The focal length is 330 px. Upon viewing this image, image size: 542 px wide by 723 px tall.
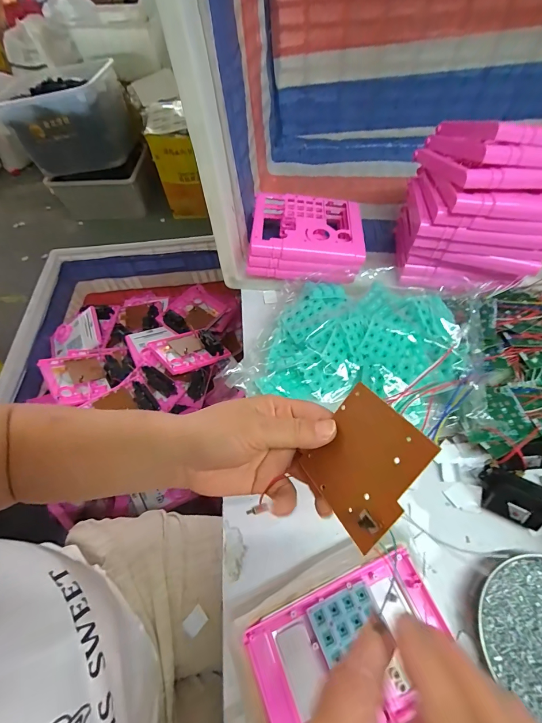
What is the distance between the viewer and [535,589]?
0.320 metres

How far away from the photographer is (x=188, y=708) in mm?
365

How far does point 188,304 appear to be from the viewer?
3.214ft

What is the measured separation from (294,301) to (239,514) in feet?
0.906

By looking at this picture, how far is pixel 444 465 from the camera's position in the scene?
38.3cm

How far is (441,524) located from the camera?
356 millimetres

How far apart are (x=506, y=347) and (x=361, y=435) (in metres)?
0.322

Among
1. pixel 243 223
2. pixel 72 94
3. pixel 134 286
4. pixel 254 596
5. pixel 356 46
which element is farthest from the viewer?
pixel 72 94

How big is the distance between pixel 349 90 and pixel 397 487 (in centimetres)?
75.2

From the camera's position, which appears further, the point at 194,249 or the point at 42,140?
the point at 42,140

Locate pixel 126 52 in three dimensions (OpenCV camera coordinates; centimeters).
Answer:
(-66.0, -141.7, 151.3)

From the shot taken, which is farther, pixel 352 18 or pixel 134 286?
pixel 134 286

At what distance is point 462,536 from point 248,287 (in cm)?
43.2

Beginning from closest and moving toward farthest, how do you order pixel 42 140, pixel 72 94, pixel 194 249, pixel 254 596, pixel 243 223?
pixel 254 596 < pixel 243 223 < pixel 194 249 < pixel 72 94 < pixel 42 140

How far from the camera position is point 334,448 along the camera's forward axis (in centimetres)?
22.1

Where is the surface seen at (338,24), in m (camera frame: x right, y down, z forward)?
(0.114, -0.571, 0.559)

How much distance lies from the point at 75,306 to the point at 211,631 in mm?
970

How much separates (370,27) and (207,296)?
27.23 inches

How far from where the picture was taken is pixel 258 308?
1.690 feet

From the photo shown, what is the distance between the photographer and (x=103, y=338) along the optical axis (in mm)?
896

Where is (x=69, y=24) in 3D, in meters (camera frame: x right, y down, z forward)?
(-0.897, -1.498, 1.469)

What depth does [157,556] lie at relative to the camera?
42.0 cm

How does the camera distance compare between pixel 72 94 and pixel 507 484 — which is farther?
pixel 72 94
